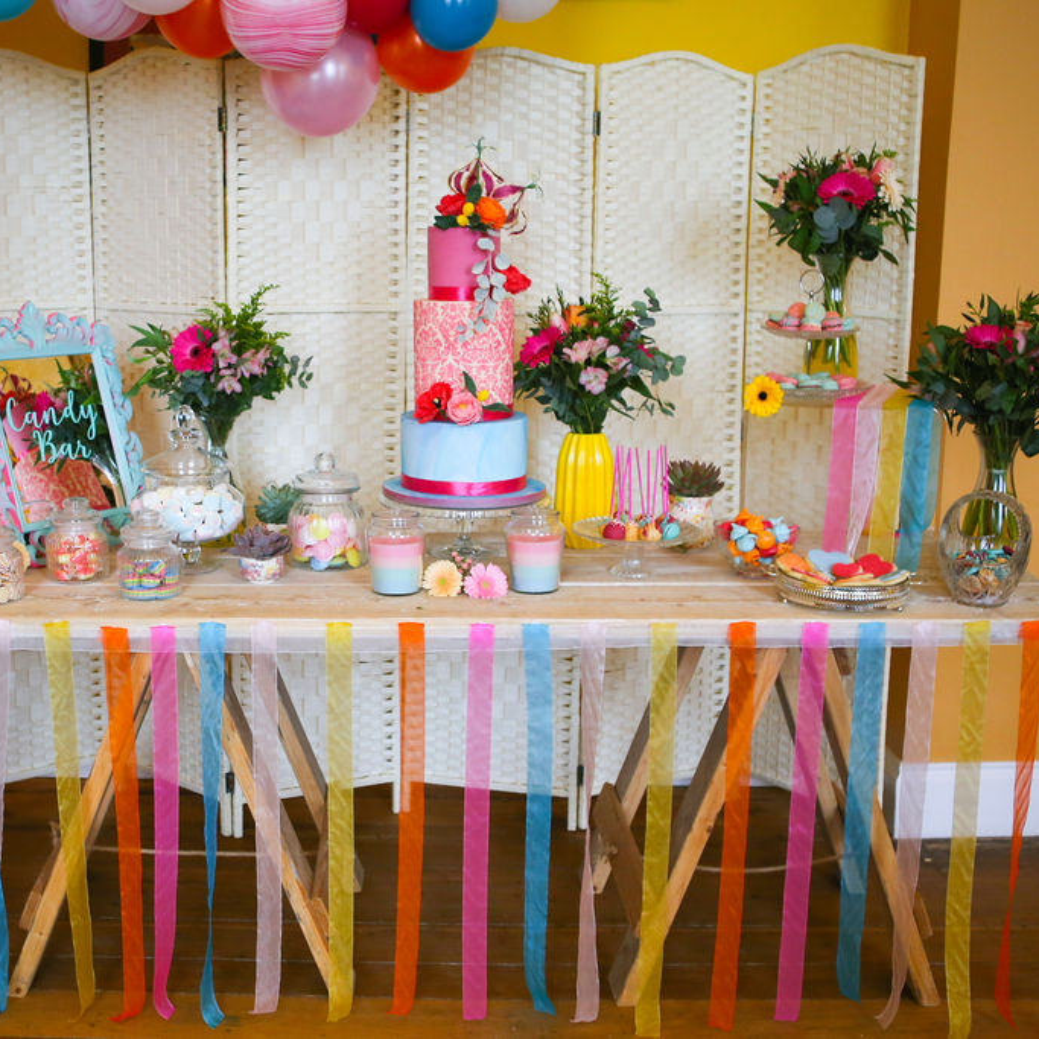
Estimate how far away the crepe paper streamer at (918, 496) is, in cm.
269.7
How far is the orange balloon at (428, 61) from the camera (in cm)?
293.4
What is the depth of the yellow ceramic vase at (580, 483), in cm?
292.8
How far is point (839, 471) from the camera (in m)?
2.744
